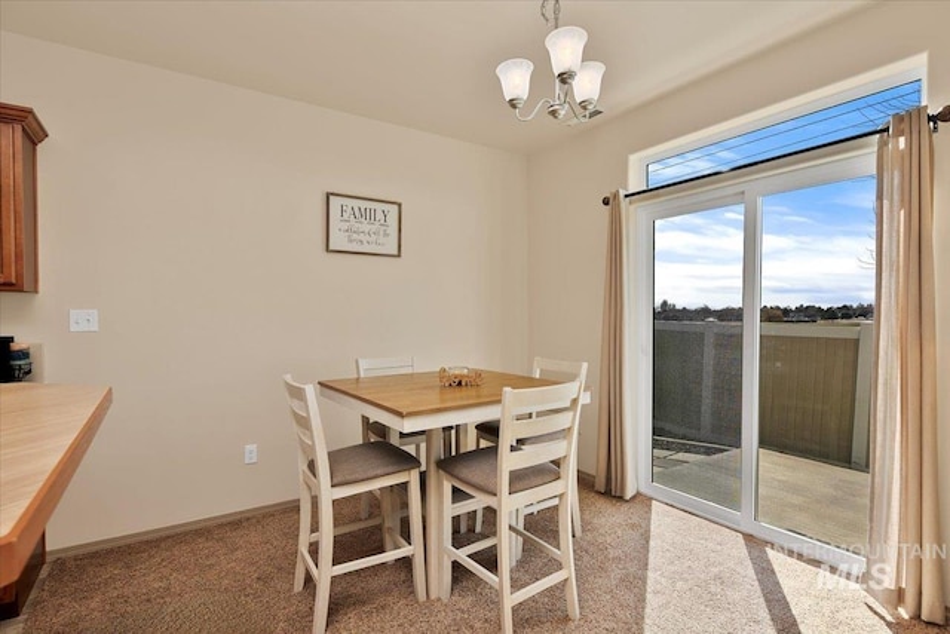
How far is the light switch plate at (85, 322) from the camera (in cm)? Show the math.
Edges: (69, 320), (99, 320)
Actual size ≈ 15.8 cm
Size in the image = 99 - 69 = 30 px
Focal length ≈ 470 px
Distance from the camera = focal length * actual size / size in the image = 470 * 15.8 / 30 = 247.5 cm
